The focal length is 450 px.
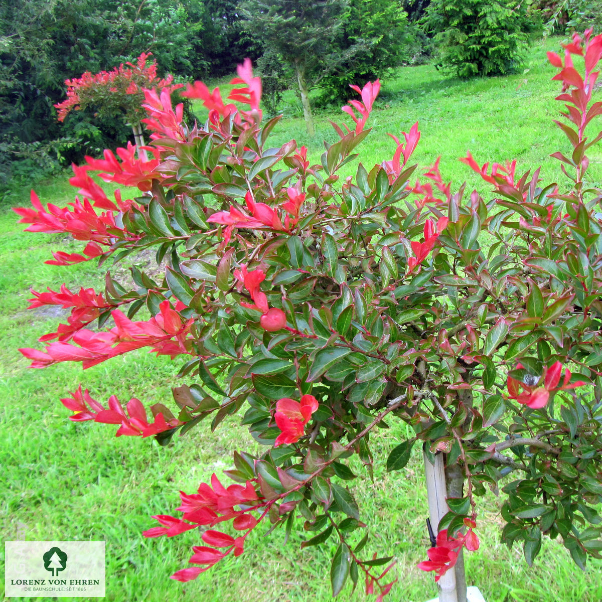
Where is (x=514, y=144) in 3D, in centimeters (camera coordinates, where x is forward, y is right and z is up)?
(471, 221, 163)

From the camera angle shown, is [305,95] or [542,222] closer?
[542,222]

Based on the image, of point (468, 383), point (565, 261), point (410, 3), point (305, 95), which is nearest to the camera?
point (565, 261)

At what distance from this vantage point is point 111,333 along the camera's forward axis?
47cm

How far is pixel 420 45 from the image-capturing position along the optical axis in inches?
530

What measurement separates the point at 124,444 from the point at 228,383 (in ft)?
5.73

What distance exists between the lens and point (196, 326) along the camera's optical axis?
2.38 ft

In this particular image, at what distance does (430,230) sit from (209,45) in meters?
17.6

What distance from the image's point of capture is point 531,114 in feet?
18.3

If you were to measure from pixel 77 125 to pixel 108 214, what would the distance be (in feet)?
25.4

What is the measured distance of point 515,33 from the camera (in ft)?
26.6

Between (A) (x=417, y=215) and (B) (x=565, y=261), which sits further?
(A) (x=417, y=215)

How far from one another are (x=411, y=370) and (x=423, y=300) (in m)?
0.25

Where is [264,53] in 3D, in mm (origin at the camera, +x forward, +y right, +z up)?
(7414, -594, 4043)

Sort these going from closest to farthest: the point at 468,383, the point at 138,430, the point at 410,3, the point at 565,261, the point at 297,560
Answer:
the point at 138,430 < the point at 565,261 < the point at 468,383 < the point at 297,560 < the point at 410,3

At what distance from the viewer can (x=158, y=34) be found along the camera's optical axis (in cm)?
802

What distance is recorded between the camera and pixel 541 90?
671 cm

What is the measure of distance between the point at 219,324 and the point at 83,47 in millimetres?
8454

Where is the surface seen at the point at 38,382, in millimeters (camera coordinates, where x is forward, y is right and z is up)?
(2795, -1614, -499)

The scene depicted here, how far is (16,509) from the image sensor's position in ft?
6.44

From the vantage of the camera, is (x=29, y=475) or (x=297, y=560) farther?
(x=29, y=475)

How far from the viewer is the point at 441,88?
879 cm

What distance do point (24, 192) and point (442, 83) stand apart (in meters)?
7.88
